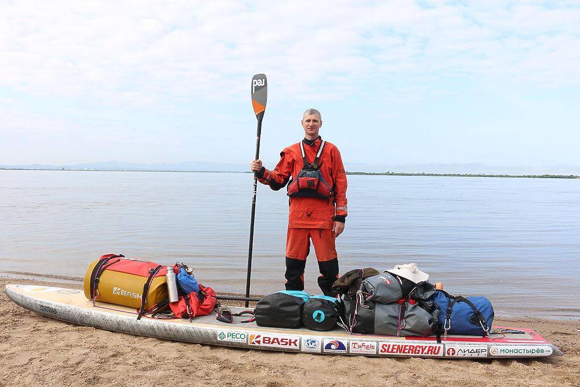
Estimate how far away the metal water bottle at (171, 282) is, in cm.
447.3
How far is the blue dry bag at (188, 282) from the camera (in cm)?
455.5
